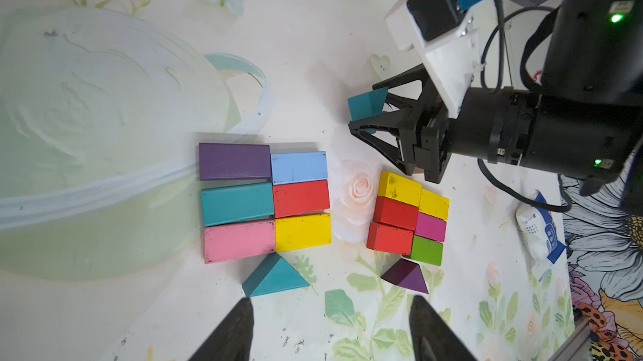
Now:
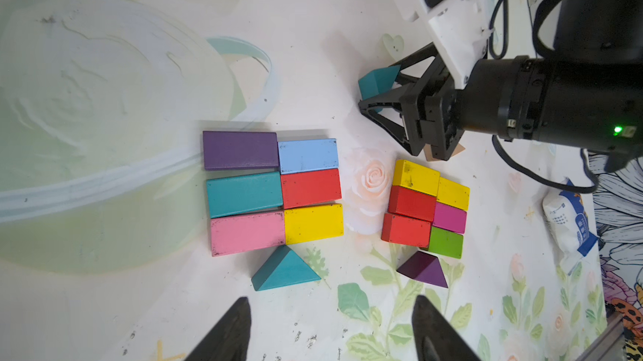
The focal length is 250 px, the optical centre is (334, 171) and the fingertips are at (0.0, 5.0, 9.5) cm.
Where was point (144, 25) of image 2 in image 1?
[144, 40]
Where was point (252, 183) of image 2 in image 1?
[245, 193]
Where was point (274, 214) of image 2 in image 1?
[266, 223]
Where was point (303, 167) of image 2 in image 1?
[294, 179]
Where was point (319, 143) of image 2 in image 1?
[310, 156]
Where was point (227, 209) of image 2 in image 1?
[221, 218]
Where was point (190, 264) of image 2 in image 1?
[183, 271]
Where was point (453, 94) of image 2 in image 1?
[446, 123]
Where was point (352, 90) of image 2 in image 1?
[341, 106]
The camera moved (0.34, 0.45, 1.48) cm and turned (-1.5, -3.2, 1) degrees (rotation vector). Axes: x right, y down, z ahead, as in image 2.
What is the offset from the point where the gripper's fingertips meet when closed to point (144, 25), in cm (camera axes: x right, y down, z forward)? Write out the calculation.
Same point in image 1: (144, 40)
Lens distortion: small
Without the rotation = (144, 40) rotated by (1.5, 3.2, -1) degrees = (161, 40)
Parallax in x = 161 − 144 = 17 px
Pixels from centre = 161 − 334 = -173 px
Depth = (focal length × move right − pixels from centre × move ahead) ÷ parallax = (250 × 0.34 − (-173) × 1.48) ÷ 17 = (85 − (-256.04)) ÷ 17 = 341.04 ÷ 17 = 20.1 cm
Right of the camera ≈ -15.4 cm
Down from the camera ≈ -11.1 cm
Offset = (right, down, depth) − fingertips = (-15.4, -11.1, 20.1) − (0.0, 5.0, 9.5) = (-15.4, -16.1, 10.6) cm
Between the fingers? no
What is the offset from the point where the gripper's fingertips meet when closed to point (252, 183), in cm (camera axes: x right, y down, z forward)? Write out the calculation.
Same point in image 1: (245, 193)
Lens distortion: small, but non-square pixels can throw off triangulation
Depth ≈ 21.3 cm
Right of the camera = (x − centre x) × depth ÷ focal length = (252 − 334) × 21.3 ÷ 250 = -7.0 cm
Down from the camera = (y − centre y) × depth ÷ focal length = (183 − 171) × 21.3 ÷ 250 = 1.0 cm
Offset = (right, down, depth) − fingertips = (-7.0, 1.0, 21.3) − (0.0, 5.0, 9.5) = (-7.0, -4.0, 11.8) cm
Between the fingers? no
